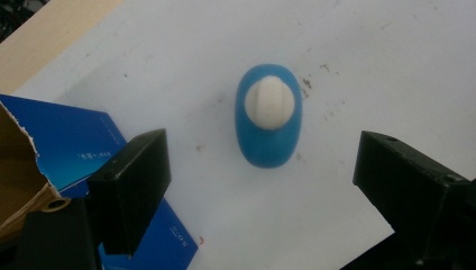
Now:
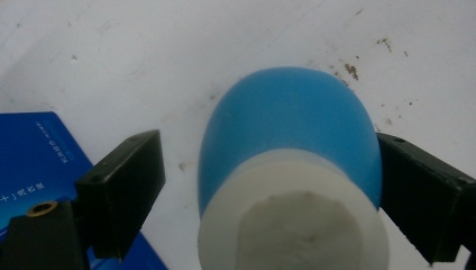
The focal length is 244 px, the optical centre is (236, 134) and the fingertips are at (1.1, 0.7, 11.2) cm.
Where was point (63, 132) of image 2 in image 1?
[112, 125]
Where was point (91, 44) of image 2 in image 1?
[138, 67]
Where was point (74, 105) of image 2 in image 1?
[122, 107]
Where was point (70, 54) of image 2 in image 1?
[122, 74]
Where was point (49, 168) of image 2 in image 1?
[109, 145]
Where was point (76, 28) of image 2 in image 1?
[129, 57]
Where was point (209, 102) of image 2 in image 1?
[218, 104]
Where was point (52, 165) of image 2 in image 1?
[110, 144]
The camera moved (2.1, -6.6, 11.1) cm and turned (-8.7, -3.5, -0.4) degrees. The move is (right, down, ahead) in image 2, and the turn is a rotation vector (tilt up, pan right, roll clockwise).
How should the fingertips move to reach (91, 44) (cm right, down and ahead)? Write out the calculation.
In image 1: (138, 67)
Lens distortion: small
Without the rotation = (138, 67) rotated by (8.7, 3.5, 0.4) degrees = (151, 27)
Shift in x = 151 - 91 = 60 px
Pixels from centre = 151 - 236 = -85 px
Depth = (focal length × move right - pixels from centre × move ahead) / shift = (244 × 2.1 - (-85) × 11.1) / 60 = (512.4 - (-943.5)) / 60 = 1455.9 / 60 = 24.3 cm
Right of the camera ≈ -14.7 cm
Down from the camera ≈ -9.1 cm
From the fingertips = (right, down, depth) - fingertips = (-14.7, -9.1, 24.3) - (1.1, 0.7, 11.2) = (-15.8, -9.8, 13.1) cm
Would the fingertips close on that exact spot? no
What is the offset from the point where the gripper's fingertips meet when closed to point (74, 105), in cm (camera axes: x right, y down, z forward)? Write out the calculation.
In image 1: (122, 107)
Lens distortion: small
Without the rotation = (122, 107) rotated by (8.7, 3.5, 0.4) degrees = (137, 69)
Shift in x = 137 - 74 = 63 px
Pixels from centre = 137 - 236 = -99 px
Depth = (focal length × move right - pixels from centre × move ahead) / shift = (244 × 2.1 - (-99) × 11.1) / 63 = (512.4 - (-1098.9)) / 63 = 1611.3 / 63 = 25.6 cm
Right of the camera ≈ -17.2 cm
Down from the camera ≈ -3.1 cm
From the fingertips = (right, down, depth) - fingertips = (-17.2, -3.1, 25.6) - (1.1, 0.7, 11.2) = (-18.3, -3.8, 14.4) cm
Would the fingertips close on that exact spot? no
